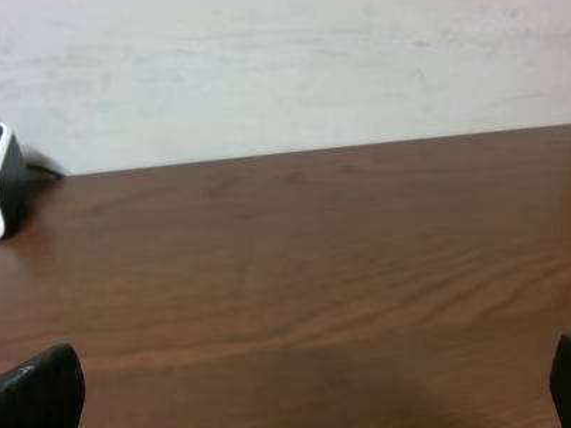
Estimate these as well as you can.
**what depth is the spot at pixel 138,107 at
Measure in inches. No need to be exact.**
22 in

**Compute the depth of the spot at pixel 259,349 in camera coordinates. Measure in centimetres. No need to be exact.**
32 cm

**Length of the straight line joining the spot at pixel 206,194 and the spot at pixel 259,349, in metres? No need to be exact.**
0.25 m

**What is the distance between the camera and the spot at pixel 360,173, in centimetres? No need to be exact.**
55 cm

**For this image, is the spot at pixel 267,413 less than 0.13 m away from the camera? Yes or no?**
no

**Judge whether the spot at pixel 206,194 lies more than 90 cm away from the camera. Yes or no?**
no

